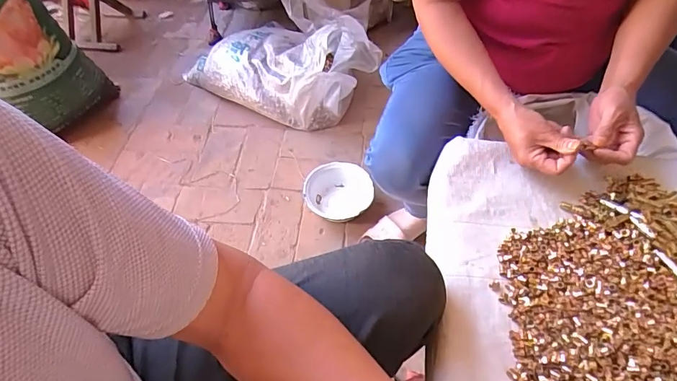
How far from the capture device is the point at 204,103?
126.1 centimetres

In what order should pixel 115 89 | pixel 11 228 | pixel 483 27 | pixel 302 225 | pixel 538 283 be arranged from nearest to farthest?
pixel 11 228
pixel 538 283
pixel 483 27
pixel 302 225
pixel 115 89

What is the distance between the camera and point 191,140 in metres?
1.194

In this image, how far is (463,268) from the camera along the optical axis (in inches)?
20.23

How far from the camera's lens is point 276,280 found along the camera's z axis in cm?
36.6

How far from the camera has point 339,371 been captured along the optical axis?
1.083ft

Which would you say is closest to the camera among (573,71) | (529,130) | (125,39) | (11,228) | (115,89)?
(11,228)

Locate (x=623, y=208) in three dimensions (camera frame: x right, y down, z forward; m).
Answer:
(0.389, 0.024, 0.559)

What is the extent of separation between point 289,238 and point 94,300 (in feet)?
2.529

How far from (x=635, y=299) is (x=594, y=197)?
0.509ft

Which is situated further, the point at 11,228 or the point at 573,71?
the point at 573,71

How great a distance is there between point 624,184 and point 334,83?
778 millimetres

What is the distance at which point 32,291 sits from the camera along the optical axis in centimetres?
21.5

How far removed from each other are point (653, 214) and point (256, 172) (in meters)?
0.872

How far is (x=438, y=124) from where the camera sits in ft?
2.114

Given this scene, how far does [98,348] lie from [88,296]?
47 millimetres

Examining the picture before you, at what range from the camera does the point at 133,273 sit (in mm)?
263

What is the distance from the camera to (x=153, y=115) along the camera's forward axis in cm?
124.4

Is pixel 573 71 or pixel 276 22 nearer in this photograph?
pixel 573 71

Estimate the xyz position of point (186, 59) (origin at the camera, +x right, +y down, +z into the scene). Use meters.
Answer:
(-0.511, -0.441, 1.382)

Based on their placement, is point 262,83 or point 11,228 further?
point 262,83

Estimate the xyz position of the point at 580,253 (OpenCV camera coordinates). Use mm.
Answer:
(309, 81, 524)

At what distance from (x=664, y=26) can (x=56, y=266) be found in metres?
0.846
